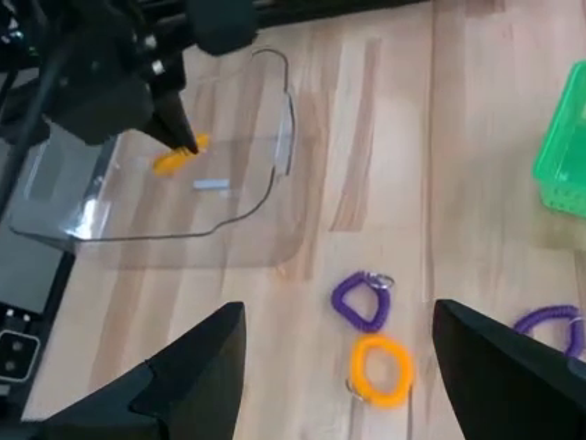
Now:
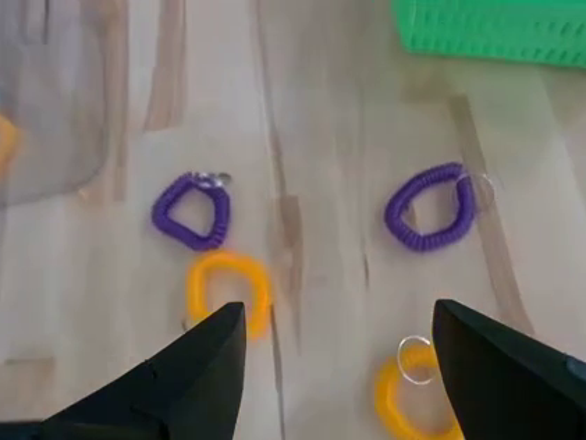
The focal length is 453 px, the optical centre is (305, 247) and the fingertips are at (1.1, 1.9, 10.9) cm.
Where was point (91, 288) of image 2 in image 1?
[279, 342]
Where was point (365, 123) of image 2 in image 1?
[503, 257]
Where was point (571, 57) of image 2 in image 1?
out of view
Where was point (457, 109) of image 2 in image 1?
[581, 260]
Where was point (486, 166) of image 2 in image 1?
out of view
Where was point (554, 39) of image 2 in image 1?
out of view
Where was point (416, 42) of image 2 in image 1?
[554, 204]
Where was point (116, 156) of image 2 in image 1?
[308, 242]
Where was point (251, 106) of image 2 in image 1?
[414, 227]
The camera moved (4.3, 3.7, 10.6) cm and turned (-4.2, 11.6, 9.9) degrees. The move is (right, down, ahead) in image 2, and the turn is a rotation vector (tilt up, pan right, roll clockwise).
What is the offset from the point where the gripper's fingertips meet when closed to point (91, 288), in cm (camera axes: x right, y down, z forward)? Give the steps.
Match in image 1: (279, 342)
Lens distortion: small
Without the rotation = (279, 342) rotated by (4.2, -11.6, -9.9) degrees = (200, 321)
Parallax in x = 200 - 91 = 109 px
Pixels from centre = 200 - 305 = -105 px
Depth = (focal length × move right - pixels from centre × move ahead) / parallax = (453 × 4.3 - (-105) × 10.6) / 109 = (1947.9 - (-1113)) / 109 = 3060.9 / 109 = 28.1 cm
Right of the camera = (x - centre x) × depth / focal length = (91 - 305) × 28.1 / 453 = -13.3 cm
Down from the camera = (y - centre y) × depth / focal length = (288 - 247) × 28.1 / 453 = 2.5 cm
From the fingertips = (right, down, depth) - fingertips = (-13.3, 2.5, 28.1) - (1.1, 1.9, 10.9) = (-14.4, 0.6, 17.2) cm
Between the fingers? no
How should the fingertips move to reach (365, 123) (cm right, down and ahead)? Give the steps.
Match in image 1: (503, 257)
Lens distortion: small
Without the rotation = (503, 257) rotated by (4.2, -11.6, -9.9) degrees = (398, 200)
Parallax in y = 200 - 123 = 77 px
Pixels from centre = 200 - 247 = -47 px
Depth = (focal length × move down - pixels from centre × move ahead) / parallax = (453 × 3.7 - (-47) × 10.6) / 77 = (1676.1 - (-498.2)) / 77 = 2174.3 / 77 = 28.2 cm
Right of the camera = (x - centre x) × depth / focal length = (365 - 305) × 28.2 / 453 = 3.7 cm
Down from the camera = (y - centre y) × depth / focal length = (123 - 247) × 28.2 / 453 = -7.7 cm
From the fingertips = (right, down, depth) - fingertips = (3.7, -7.7, 28.2) - (1.1, 1.9, 10.9) = (2.6, -9.6, 17.3) cm
Between the fingers? no
